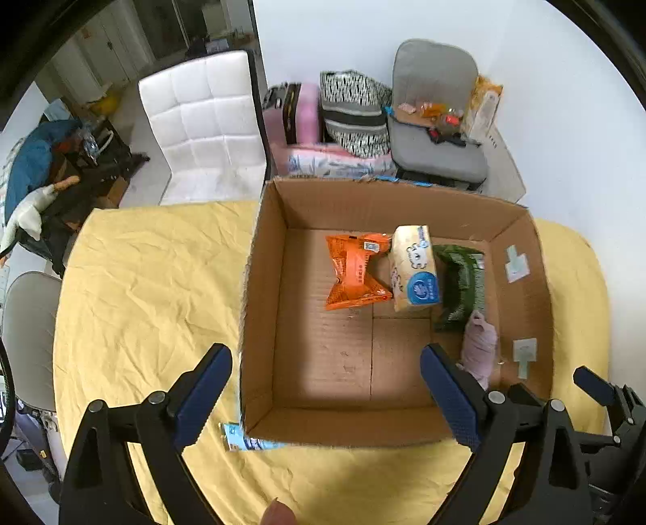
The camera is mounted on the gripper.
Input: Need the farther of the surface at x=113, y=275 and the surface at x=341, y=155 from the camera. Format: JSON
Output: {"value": "surface at x=341, y=155"}
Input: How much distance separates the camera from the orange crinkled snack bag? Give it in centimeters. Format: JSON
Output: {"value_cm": 26.5}
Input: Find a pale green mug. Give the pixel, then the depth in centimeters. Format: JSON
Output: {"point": null, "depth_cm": null}
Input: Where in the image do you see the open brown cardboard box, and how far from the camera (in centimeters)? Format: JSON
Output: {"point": [259, 307], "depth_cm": 23.0}
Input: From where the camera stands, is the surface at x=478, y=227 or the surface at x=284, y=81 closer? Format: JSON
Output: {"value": "surface at x=478, y=227"}
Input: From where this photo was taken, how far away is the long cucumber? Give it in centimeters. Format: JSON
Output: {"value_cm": null}
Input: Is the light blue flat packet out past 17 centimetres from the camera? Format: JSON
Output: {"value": true}
